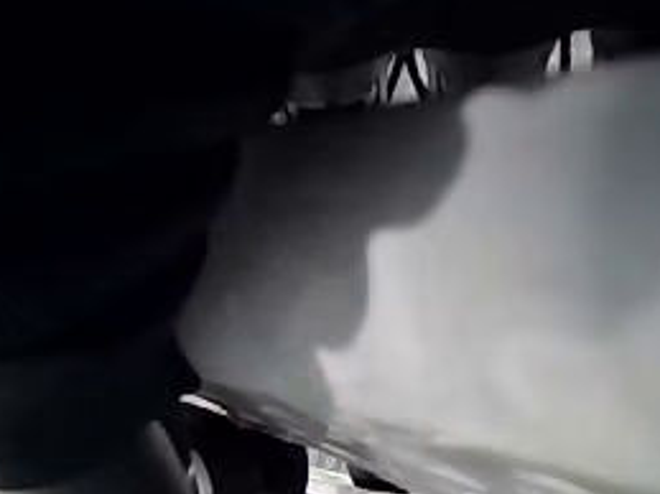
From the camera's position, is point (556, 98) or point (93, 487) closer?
point (556, 98)

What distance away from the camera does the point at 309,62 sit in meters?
0.069

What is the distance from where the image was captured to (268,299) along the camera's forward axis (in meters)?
0.078

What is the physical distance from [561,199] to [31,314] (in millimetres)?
41

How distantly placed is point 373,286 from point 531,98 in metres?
0.019

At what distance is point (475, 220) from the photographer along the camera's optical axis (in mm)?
63

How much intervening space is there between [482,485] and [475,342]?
0.065 feet

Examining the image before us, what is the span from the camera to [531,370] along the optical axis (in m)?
0.063

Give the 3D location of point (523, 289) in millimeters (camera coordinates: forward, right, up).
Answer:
(62, 15, -3)

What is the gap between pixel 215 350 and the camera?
0.083 meters

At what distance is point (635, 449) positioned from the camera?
60mm

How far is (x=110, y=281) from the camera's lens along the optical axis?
0.066m

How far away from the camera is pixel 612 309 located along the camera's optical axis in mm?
59

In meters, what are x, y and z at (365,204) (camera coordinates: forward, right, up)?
(0.068, 0.003, 0.003)

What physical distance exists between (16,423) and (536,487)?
4.8 cm

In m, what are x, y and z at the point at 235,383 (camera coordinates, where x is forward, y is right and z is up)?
(0.085, -0.010, -0.014)

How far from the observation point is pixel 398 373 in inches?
2.75

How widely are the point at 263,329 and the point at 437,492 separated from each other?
2.8 cm

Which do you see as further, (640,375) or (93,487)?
(93,487)

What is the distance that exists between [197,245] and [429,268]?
0.022 metres
